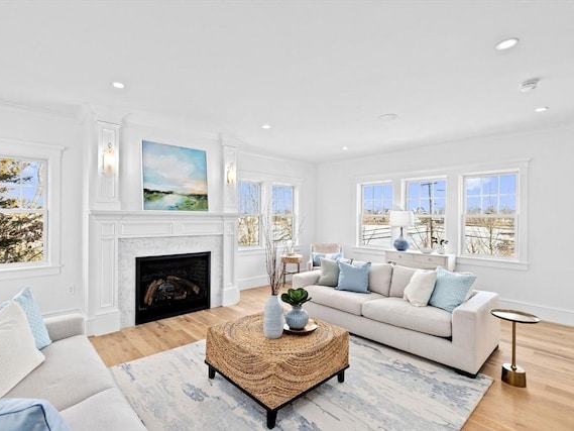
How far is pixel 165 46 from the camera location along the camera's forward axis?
7.36ft

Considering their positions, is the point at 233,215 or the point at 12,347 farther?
the point at 233,215

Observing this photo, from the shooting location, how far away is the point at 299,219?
22.2 feet

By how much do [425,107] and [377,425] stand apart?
10.2 feet

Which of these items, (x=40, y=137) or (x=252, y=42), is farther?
(x=40, y=137)

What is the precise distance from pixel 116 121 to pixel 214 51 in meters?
1.98

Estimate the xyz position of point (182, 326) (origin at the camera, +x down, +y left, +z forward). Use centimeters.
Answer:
(141, 133, 384)

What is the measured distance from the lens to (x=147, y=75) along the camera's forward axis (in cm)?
269

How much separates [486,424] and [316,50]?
9.56 feet

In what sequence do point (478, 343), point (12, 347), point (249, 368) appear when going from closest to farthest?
1. point (12, 347)
2. point (249, 368)
3. point (478, 343)

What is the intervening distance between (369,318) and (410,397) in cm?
102

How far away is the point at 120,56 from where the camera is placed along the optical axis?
235 cm

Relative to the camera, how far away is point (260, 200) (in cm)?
607

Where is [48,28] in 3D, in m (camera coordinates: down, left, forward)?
(-1.26, 1.61, 2.01)

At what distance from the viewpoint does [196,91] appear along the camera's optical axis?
303 centimetres

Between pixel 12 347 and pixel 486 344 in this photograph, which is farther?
pixel 486 344

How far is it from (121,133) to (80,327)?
2407 millimetres

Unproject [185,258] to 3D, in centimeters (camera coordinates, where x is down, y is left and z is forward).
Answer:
(62, 147, 436)

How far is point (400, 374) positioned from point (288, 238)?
4033mm

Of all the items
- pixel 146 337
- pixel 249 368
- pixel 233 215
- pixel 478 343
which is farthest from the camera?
pixel 233 215

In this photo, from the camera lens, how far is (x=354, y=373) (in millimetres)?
2756

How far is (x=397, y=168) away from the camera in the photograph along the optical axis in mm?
5796

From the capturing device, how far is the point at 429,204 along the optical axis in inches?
218
